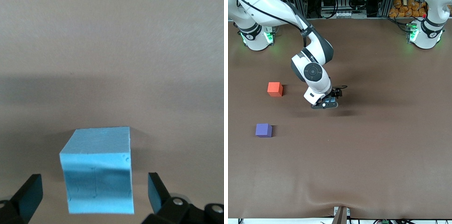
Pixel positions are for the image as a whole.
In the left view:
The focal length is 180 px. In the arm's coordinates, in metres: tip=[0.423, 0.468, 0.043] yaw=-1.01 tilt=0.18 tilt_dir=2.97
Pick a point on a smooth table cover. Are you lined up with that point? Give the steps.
Smooth table cover: pixel (106, 61)
Where the gripper would land: (95, 178)
Offset right in the picture ≈ 0.006 m
Offset up in the picture ≈ 0.104 m
Picture right, in the arm's axes = (cos(yaw), sin(yaw)) = (cos(-1.01), sin(-1.01)) = (0.532, -0.847)
Picture up, in the arm's axes = (-sin(yaw), cos(yaw)) = (0.847, 0.532)
Move = offset right × picture right + offset up × picture up = 0.006 × (0.532, -0.847) + 0.104 × (0.847, 0.532) = (0.091, 0.050) m
New position = tip + move = (0.423, 0.468) + (0.091, 0.050) = (0.514, 0.518) m
Length of the move = √(0.091² + 0.050²) = 0.104 m
Lined up (within 0.02 m)? 0.104 ≥ 0.02, so no
